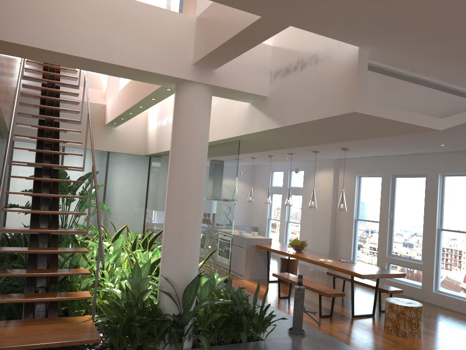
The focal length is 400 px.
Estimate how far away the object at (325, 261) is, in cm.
655.6
